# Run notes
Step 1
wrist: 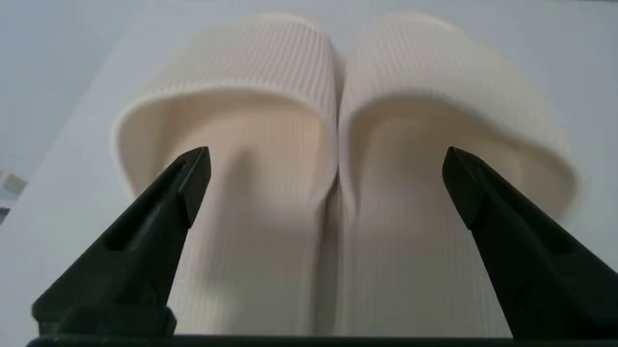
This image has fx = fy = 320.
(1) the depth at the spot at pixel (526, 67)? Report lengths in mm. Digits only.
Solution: 188
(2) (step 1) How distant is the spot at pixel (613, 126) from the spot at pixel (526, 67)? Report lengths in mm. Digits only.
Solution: 60
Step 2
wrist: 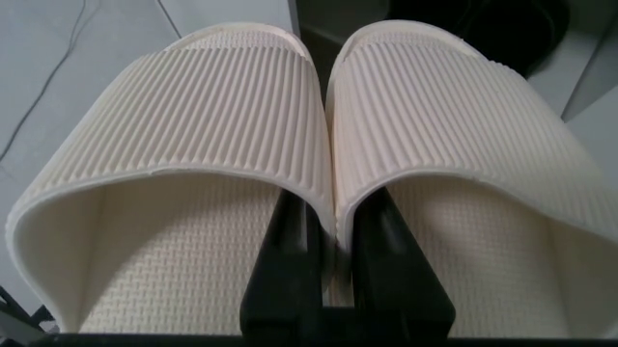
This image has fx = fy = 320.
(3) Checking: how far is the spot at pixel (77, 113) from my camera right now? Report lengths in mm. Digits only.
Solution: 845
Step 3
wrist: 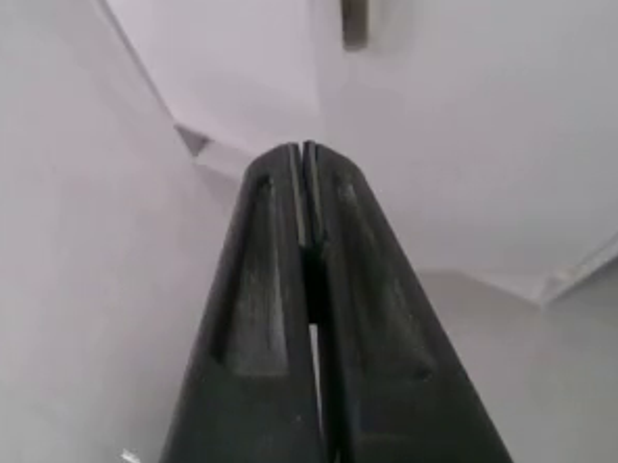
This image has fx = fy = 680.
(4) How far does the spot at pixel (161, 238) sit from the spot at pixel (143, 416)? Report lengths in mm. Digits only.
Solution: 264
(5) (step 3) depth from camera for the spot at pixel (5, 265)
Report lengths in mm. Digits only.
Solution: 1056
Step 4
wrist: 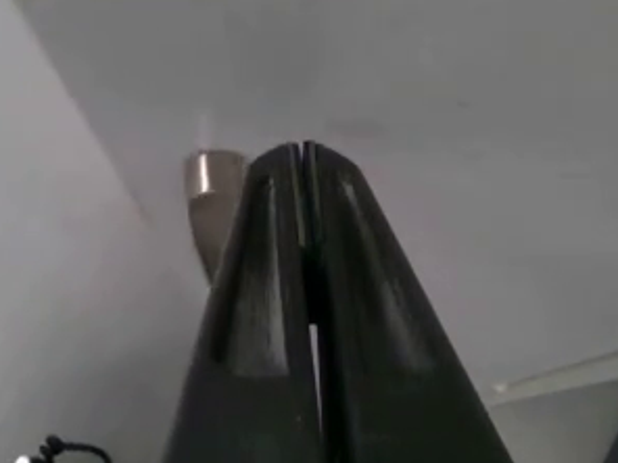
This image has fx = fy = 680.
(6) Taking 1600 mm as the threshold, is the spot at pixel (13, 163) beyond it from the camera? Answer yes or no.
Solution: no
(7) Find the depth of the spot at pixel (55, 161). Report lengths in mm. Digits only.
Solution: 1016
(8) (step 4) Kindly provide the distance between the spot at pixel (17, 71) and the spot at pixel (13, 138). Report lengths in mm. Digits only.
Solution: 116
